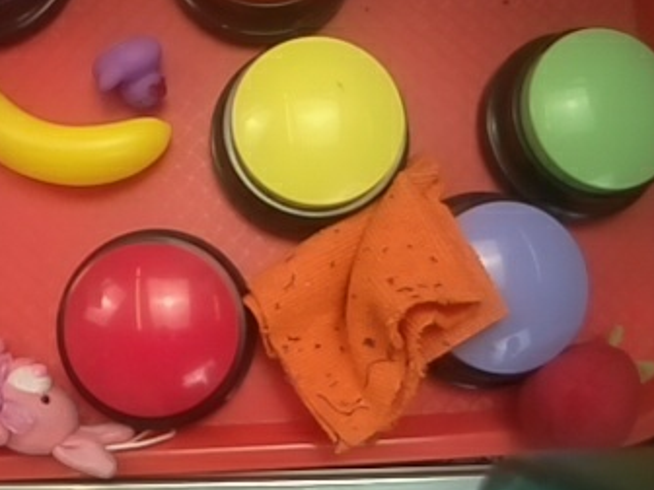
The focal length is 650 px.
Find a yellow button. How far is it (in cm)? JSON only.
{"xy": [316, 123], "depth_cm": 26.5}
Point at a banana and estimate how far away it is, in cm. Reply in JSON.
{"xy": [69, 146], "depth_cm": 27.1}
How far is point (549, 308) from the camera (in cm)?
26.0
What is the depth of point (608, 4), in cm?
30.3
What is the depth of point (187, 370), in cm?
26.6
